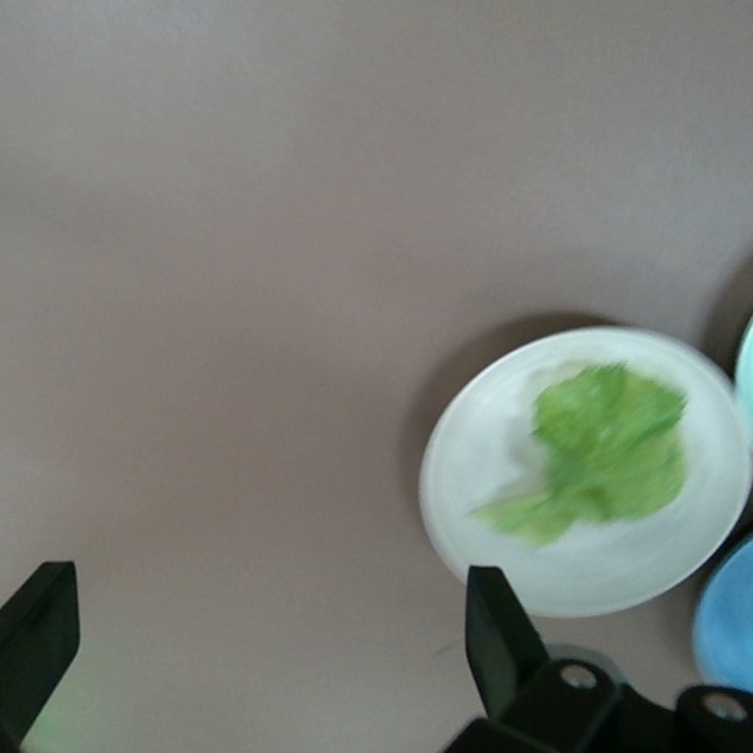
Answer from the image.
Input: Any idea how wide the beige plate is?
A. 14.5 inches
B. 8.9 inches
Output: B.
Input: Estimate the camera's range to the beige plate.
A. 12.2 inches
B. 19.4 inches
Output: B.
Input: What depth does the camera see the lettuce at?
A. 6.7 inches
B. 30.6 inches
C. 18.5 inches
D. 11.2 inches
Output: C.
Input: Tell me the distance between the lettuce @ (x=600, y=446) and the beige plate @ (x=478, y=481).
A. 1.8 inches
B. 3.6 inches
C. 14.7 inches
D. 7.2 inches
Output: B.
